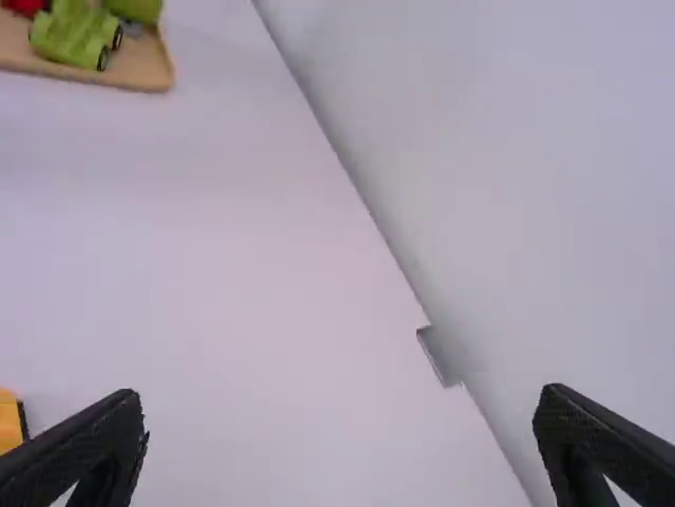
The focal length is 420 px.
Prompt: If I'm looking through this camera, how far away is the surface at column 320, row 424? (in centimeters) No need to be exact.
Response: 33 cm

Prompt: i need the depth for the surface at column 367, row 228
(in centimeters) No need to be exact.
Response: 50 cm

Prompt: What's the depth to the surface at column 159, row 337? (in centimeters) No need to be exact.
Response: 30 cm

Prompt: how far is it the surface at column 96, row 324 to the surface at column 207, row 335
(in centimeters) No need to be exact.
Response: 8 cm

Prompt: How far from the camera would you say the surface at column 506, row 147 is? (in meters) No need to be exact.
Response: 0.40 m

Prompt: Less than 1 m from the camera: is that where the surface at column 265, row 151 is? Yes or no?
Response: yes

